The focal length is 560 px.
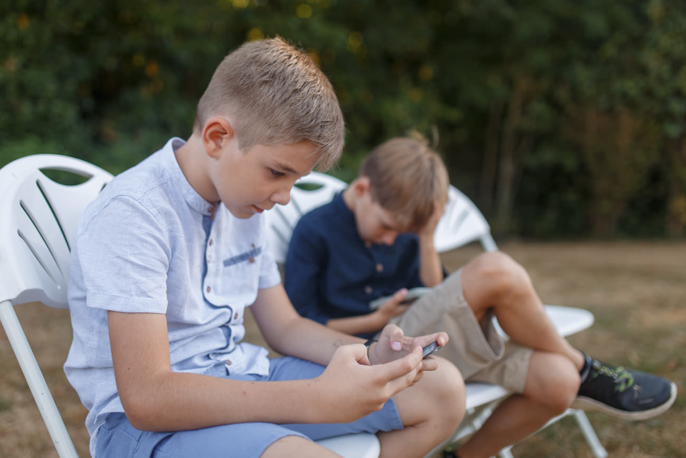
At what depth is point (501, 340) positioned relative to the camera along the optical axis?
5.10ft

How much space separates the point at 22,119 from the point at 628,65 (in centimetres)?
653

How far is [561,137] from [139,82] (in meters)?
4.93

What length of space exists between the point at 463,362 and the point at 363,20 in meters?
5.51

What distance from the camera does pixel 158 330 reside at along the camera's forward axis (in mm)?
997

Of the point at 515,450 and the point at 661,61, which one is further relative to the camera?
the point at 661,61

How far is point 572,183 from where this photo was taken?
23.8 feet

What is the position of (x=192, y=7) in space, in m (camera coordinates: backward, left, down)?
(-5.06, 1.35, -1.99)

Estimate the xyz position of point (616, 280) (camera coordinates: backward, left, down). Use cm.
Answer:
(-478, -233, 43)

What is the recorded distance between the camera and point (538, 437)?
223 centimetres

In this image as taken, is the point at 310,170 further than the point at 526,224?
No

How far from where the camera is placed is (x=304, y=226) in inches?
74.9

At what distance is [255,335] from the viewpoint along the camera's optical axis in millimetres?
3418

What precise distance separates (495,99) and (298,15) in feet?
8.59

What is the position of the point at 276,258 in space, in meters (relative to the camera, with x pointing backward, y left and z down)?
(-1.97, 0.23, 0.10)

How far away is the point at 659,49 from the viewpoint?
21.9 feet

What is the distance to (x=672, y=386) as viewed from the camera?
166 centimetres

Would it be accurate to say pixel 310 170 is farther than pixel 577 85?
No

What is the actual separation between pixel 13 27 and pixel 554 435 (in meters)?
4.57

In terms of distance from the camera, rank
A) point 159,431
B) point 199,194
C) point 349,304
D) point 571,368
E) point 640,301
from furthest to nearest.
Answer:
point 640,301 > point 349,304 > point 571,368 > point 199,194 > point 159,431

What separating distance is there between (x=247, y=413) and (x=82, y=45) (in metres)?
4.87

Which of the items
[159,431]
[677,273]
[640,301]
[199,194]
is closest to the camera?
[159,431]

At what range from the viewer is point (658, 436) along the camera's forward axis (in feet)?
7.00
